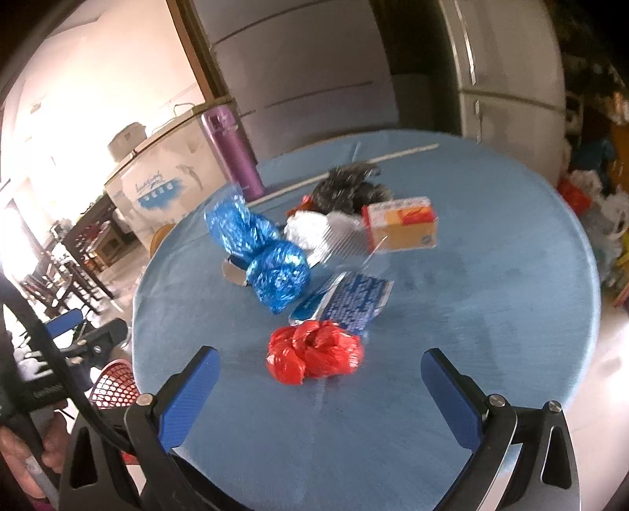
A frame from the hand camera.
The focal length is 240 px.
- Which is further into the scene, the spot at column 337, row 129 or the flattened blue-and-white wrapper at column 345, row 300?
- The spot at column 337, row 129
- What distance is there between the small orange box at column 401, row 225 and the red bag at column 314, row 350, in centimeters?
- Approximately 16.3 centimeters
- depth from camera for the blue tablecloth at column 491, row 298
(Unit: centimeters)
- Approximately 20.5 centimeters
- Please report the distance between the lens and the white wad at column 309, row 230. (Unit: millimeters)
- Approximately 280 millimeters
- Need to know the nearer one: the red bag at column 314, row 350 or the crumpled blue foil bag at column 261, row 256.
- The red bag
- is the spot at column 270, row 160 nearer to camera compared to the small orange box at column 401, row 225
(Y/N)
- N
